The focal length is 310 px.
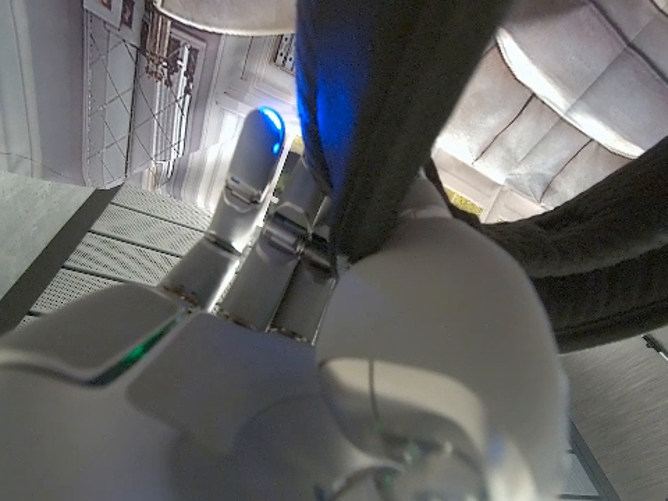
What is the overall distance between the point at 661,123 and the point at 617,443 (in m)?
1.72

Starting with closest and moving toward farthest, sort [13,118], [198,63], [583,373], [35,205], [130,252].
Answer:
[198,63]
[13,118]
[35,205]
[130,252]
[583,373]

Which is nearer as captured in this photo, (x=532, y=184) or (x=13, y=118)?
(x=13, y=118)

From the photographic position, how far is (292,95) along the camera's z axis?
18.24 inches

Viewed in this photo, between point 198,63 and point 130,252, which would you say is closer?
point 198,63

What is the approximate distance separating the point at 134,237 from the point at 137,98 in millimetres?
1059

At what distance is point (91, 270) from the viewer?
1.14 meters

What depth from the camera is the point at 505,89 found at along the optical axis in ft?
1.79

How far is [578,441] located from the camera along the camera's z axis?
68.45 inches

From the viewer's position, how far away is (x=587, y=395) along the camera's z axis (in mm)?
1762

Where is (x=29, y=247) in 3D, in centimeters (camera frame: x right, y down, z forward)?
(-101.9, -1.0, 101.8)

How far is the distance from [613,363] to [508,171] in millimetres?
1713

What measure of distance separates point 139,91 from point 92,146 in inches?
5.57

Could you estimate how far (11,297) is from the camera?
0.96 metres

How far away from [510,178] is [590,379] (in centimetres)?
175.1

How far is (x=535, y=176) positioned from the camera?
67.6 centimetres

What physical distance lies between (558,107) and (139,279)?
1.37 m

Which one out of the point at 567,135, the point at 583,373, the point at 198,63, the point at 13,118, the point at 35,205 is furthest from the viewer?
the point at 583,373

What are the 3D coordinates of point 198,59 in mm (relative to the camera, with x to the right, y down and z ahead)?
(-189, -245, 431)

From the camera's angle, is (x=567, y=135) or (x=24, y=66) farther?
(x=567, y=135)

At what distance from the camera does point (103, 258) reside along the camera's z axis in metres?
1.20

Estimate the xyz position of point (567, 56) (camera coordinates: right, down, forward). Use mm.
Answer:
(378, -291, 513)

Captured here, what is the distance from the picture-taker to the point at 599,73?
1.817 feet
